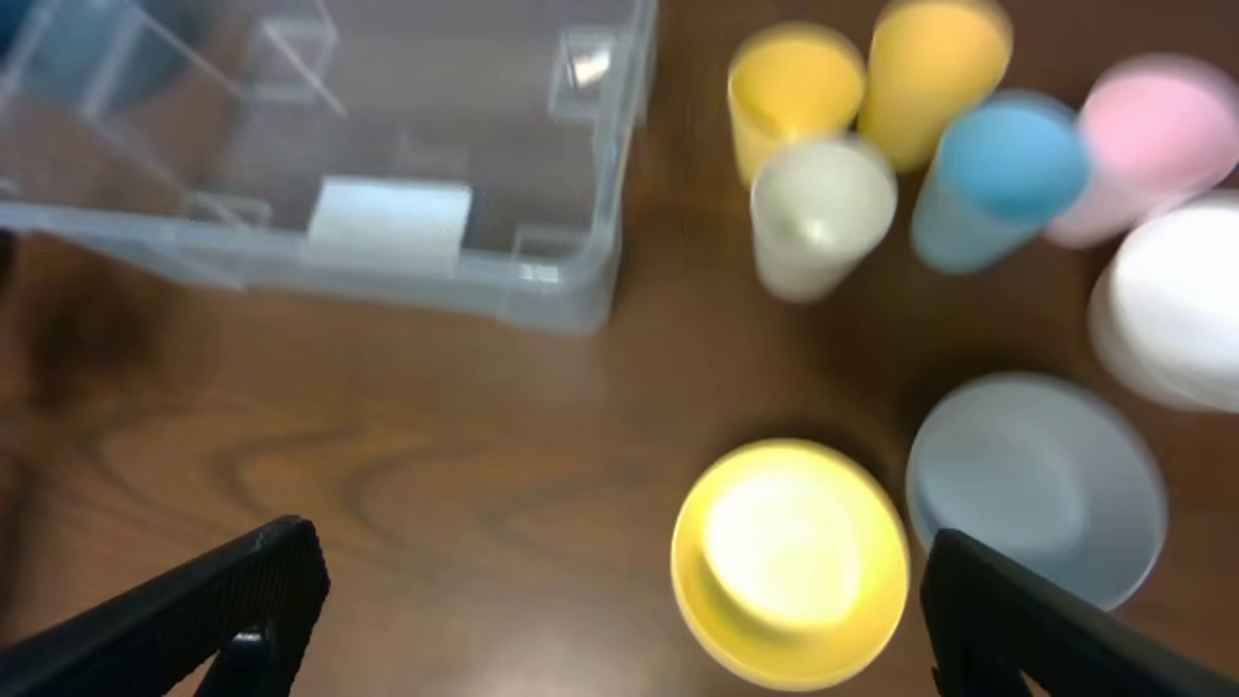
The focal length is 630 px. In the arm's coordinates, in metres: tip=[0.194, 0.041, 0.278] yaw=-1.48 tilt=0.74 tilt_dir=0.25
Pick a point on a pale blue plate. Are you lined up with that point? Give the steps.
Pale blue plate: pixel (1036, 486)
Where the gripper would land if it went straight down: (685, 552)
Gap right in the image ~ 0.200 m
Gap up in the image ~ 0.037 m
Image right, in the arm's axes = (cos(yaw), sin(yaw)) = (cos(-1.48), sin(-1.48)) = (0.091, -0.996)
Image up, in the arm's axes = (-sin(yaw), cos(yaw)) = (0.996, 0.091)
Move = gap right * image right + gap up * image up = 0.200 * (0.091, -0.996) + 0.037 * (0.996, 0.091) = (0.055, -0.196) m
New position = tip + move = (0.194, 0.041) + (0.055, -0.196) = (0.249, -0.155) m
Length of the move = sqrt(0.055**2 + (-0.196)**2) = 0.204 m
Lined up (within 0.02 m)? 0.204 >= 0.02, so no
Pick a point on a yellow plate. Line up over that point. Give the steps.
Yellow plate: pixel (792, 562)
Where the gripper would land if it went straight down: (685, 552)
Gap right in the image ~ 0.061 m
Gap up in the image ~ -0.005 m
Image right, in the arm's axes = (cos(yaw), sin(yaw)) = (cos(-1.48), sin(-1.48)) = (0.091, -0.996)
Image up, in the arm's axes = (-sin(yaw), cos(yaw)) = (0.996, 0.091)
Move = gap right * image right + gap up * image up = 0.061 * (0.091, -0.996) + (-0.005) * (0.996, 0.091) = (0.001, -0.061) m
New position = tip + move = (0.194, 0.041) + (0.001, -0.061) = (0.195, -0.020) m
Length of the move = sqrt(0.001**2 + (-0.061)**2) = 0.061 m
Lined up already (within 0.02 m)? 0.061 >= 0.02, so no
